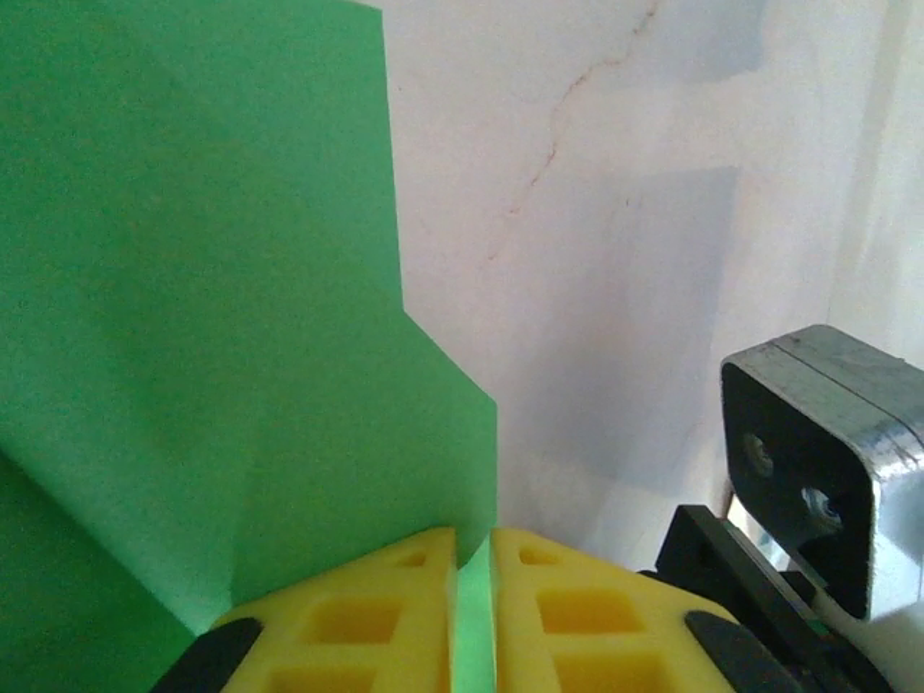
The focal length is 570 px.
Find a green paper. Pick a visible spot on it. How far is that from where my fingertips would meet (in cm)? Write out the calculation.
Where the fingertips would meet: pixel (472, 557), depth ≈ 9.4 cm
Green paper: pixel (223, 397), depth ≈ 6.6 cm
Forward = object depth - fingertip depth = 6.6 - 9.4 = -2.8 cm
Right of the fingertips ≈ -2.9 cm
Down from the fingertips ≈ -2.9 cm
Distance = √(forward² + right² + down²) = √((-2.8)² + (-2.9)² + (-2.9)²) = 5.0 cm
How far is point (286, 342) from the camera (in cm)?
7.2
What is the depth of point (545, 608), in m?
0.07
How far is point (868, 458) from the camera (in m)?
0.09
